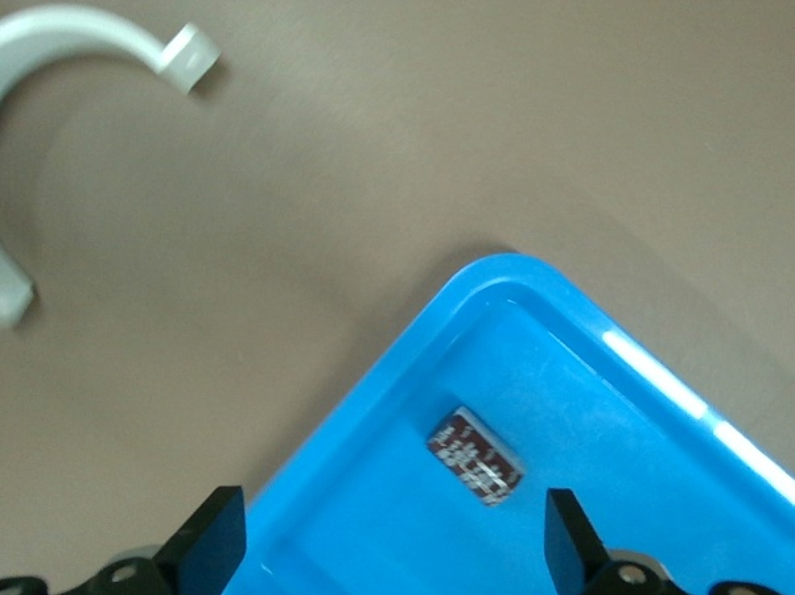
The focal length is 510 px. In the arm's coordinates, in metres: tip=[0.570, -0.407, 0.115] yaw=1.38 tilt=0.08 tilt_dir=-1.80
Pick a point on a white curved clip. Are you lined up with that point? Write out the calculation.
White curved clip: pixel (40, 36)
Spot straight below the gripper: (425, 417)
Error right in the image ~ -0.191 m
Error up in the image ~ 0.204 m
Image right, in the arm's axes = (cos(yaw), sin(yaw)) = (cos(1.38), sin(1.38)) = (0.190, 0.982)
Image up, in the arm's axes = (-sin(yaw), cos(yaw)) = (-0.982, 0.190)
Move = error right * image right + error up * image up = -0.191 * (0.190, 0.982) + 0.204 * (-0.982, 0.190) = (-0.237, -0.149) m
Goal = tip + move = (0.570, -0.407) + (-0.237, -0.149) = (0.333, -0.556) m
Distance to move = sqrt((-0.237)**2 + (-0.149)**2) = 0.280 m
Lined up (within 0.02 m)? 0.280 >= 0.02, so no
